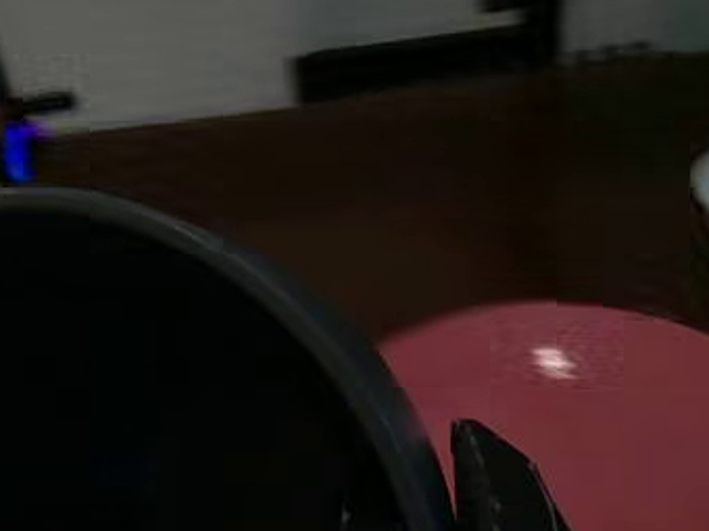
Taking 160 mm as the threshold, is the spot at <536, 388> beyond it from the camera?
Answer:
yes
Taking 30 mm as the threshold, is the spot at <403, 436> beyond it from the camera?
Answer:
yes
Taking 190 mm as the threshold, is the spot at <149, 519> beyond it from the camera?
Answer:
no
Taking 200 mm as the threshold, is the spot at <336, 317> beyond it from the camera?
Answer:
no
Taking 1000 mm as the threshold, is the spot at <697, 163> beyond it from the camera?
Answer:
no
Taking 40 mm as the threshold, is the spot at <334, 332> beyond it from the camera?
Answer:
yes
